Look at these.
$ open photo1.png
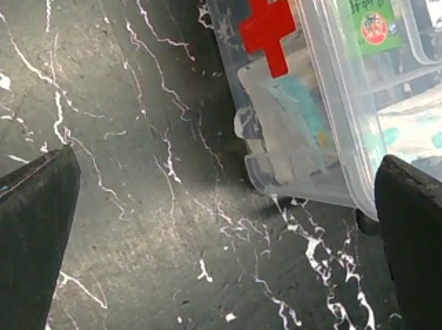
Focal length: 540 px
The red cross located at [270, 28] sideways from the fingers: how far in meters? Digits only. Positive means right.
+0.023
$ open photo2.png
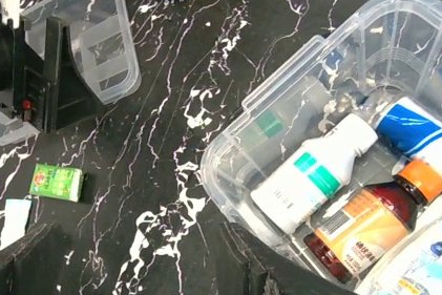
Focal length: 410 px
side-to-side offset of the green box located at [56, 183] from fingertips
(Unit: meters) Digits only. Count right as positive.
-0.099
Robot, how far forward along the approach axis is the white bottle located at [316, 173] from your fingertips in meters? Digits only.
0.116
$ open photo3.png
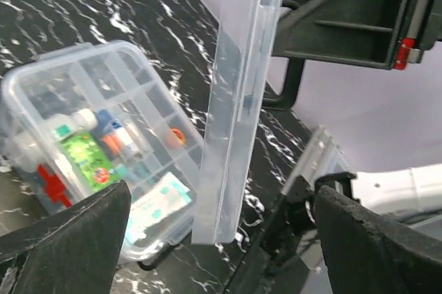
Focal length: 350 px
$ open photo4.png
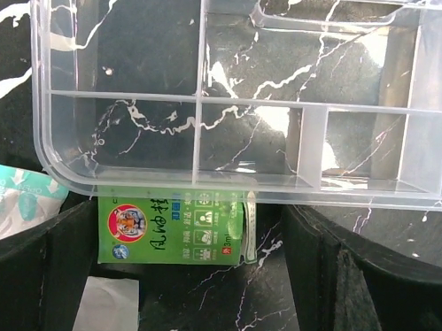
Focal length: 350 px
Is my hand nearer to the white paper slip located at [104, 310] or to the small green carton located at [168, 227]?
small green carton
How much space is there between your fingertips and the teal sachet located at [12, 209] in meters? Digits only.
0.073
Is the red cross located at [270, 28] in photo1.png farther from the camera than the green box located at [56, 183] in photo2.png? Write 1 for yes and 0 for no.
0
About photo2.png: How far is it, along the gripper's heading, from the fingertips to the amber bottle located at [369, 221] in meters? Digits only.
0.075
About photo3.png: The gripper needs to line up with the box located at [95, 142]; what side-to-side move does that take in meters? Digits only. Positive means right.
-0.123
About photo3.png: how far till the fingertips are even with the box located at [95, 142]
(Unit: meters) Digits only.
0.135
